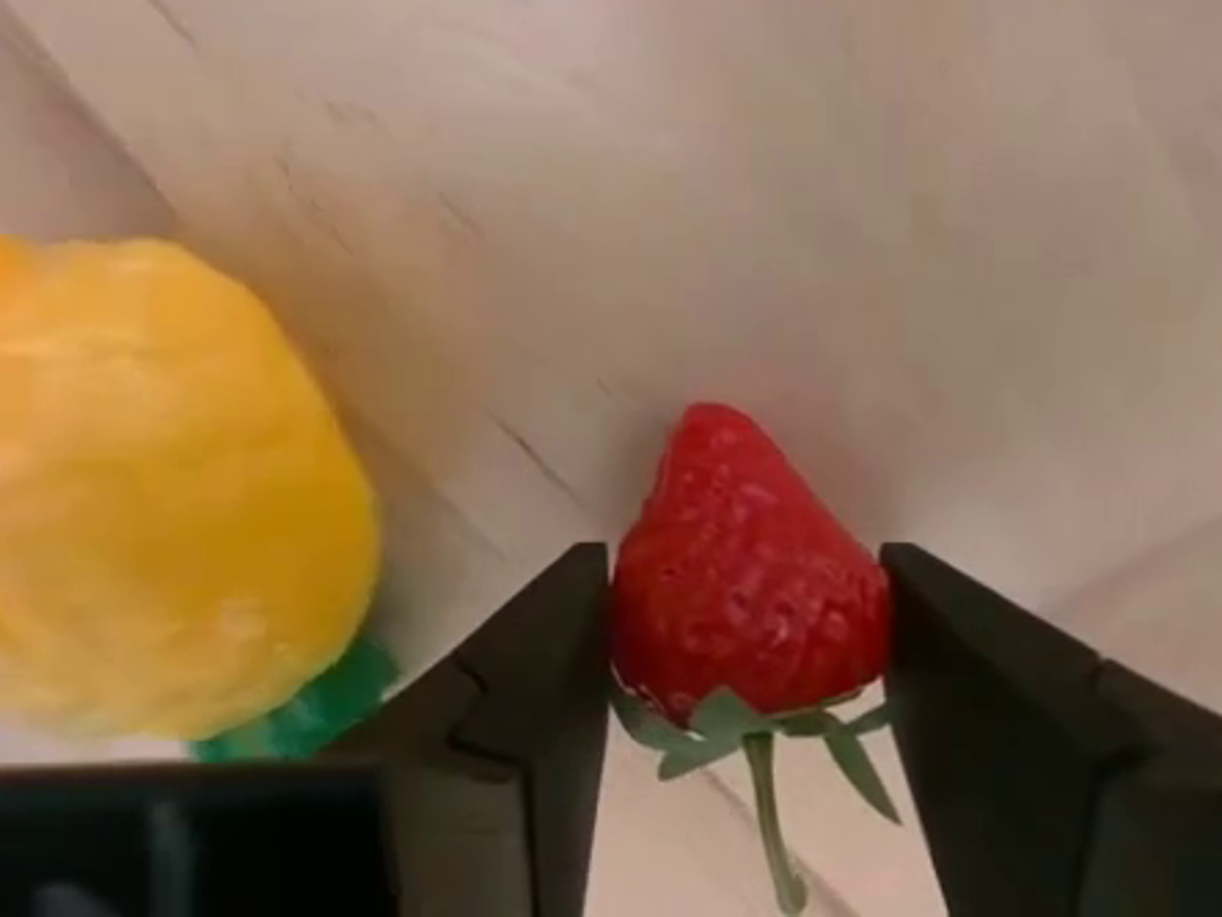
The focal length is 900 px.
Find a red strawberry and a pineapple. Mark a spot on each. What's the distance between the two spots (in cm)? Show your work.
Red strawberry: pixel (749, 587), depth: about 8.6 cm
Pineapple: pixel (94, 488), depth: about 7.8 cm
Offset in the image plane: about 5.9 cm
Depth offset = 8.6 - 7.8 = 0.8 cm
Total distance = sqrt(offset in the image plane^2 + depth offset^2) = sqrt(5.9^2 + 0.8^2) = 6.0 cm
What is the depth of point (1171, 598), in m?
0.117
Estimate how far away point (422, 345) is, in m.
0.113
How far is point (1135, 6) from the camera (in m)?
0.089
